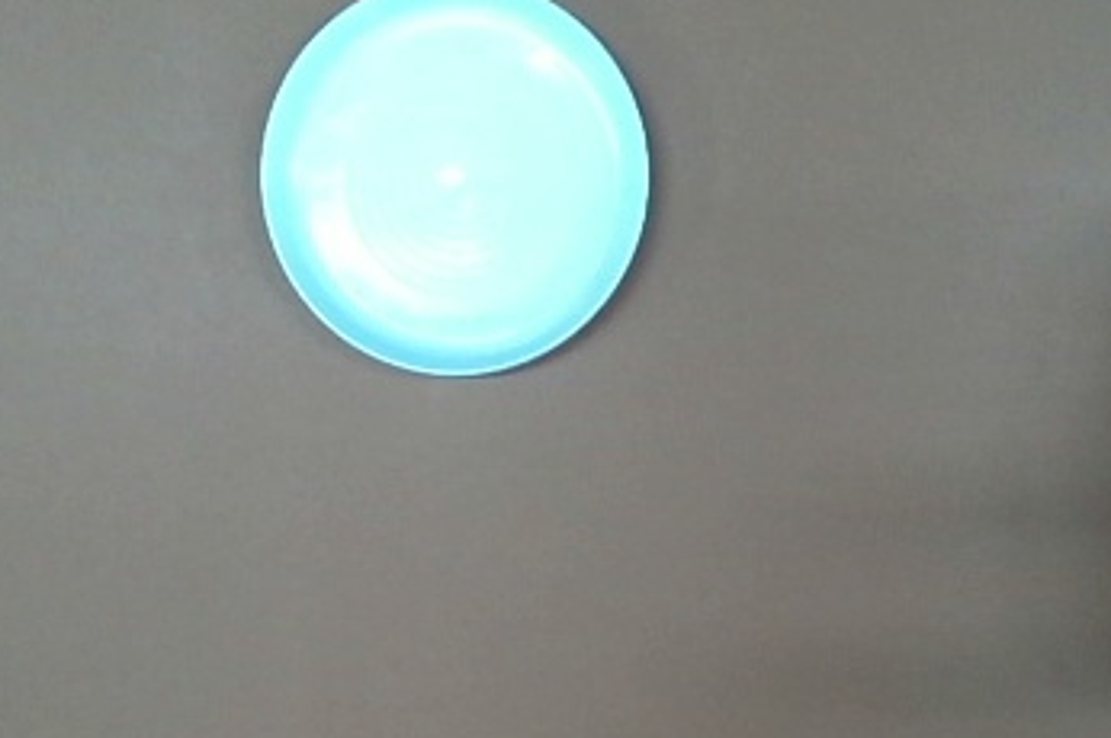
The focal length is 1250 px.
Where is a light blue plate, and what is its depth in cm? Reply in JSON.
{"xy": [457, 133], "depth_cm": 59.3}
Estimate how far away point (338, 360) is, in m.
0.620
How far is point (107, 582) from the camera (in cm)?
64.0
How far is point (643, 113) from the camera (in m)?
0.598
